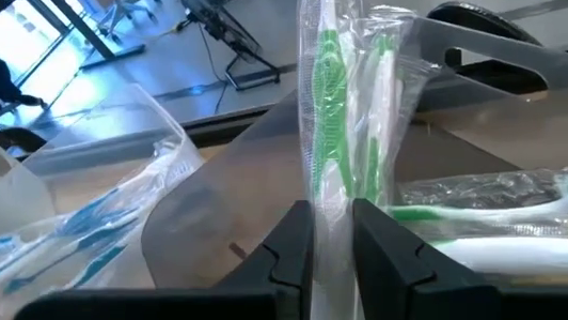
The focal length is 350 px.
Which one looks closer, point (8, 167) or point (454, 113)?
point (454, 113)

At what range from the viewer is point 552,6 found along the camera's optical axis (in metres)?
1.426

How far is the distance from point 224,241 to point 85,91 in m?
3.167

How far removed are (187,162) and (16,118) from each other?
3486 millimetres

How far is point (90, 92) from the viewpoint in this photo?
2.843 metres

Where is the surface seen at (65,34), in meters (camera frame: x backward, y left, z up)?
(-3.689, 2.272, 1.303)

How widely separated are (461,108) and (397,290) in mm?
205

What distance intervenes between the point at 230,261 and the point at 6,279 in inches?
6.57

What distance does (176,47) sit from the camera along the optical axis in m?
2.685

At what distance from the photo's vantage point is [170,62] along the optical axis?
8.429 feet

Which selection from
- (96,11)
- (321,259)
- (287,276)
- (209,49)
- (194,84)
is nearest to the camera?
(287,276)

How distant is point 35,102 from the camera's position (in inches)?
118.01

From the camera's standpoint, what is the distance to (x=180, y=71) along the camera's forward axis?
2.415 metres

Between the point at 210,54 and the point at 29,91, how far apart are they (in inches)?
78.56

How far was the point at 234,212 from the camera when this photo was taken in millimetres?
219

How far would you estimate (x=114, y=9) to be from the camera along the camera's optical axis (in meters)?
3.481

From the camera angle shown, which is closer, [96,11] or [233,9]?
[233,9]

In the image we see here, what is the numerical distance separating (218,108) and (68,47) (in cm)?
261.9

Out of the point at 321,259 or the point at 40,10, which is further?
the point at 40,10

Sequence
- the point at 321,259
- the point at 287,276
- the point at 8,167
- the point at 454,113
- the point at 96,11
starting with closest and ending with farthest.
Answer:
the point at 287,276 → the point at 321,259 → the point at 454,113 → the point at 8,167 → the point at 96,11

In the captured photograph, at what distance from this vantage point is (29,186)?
0.339 metres

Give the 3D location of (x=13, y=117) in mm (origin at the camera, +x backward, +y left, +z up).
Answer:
(-2958, 2231, 354)

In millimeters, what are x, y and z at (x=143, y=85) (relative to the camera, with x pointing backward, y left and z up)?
(-2537, 1006, 539)
